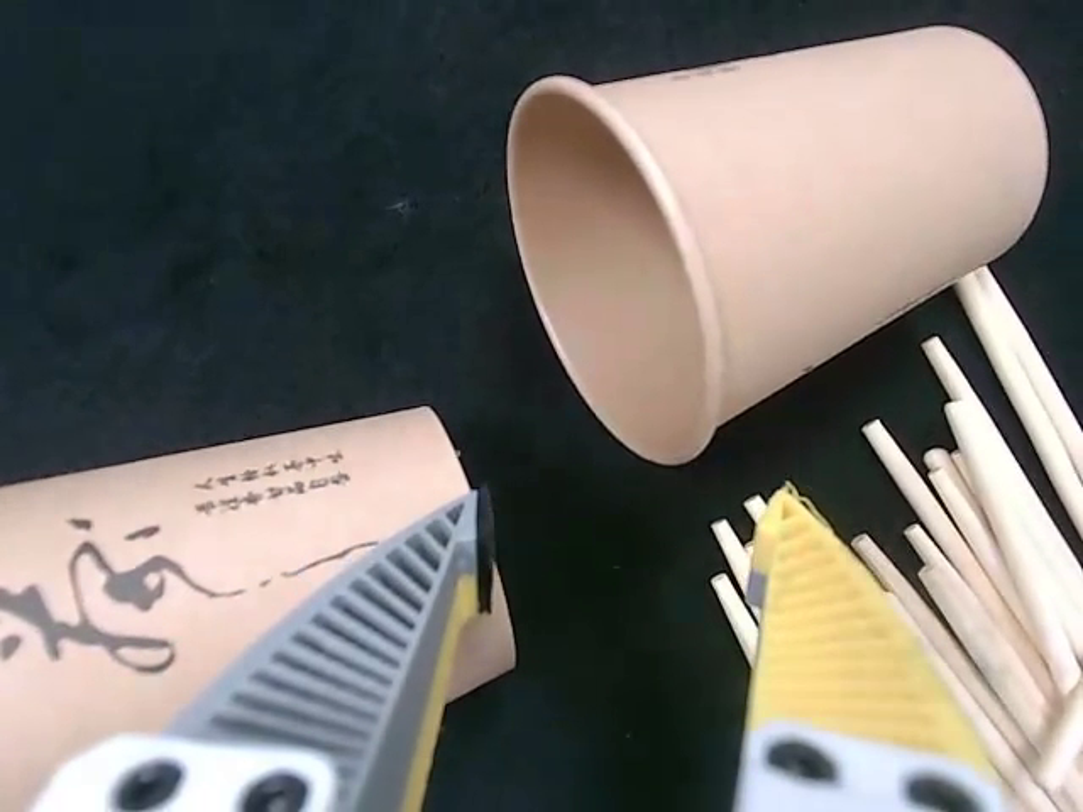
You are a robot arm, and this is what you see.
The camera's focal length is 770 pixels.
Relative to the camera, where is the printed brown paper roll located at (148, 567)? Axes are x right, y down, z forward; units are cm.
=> -5.1, 2.3, 10.6
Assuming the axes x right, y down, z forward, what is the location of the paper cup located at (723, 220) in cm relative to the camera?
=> 2.9, -2.5, 11.1
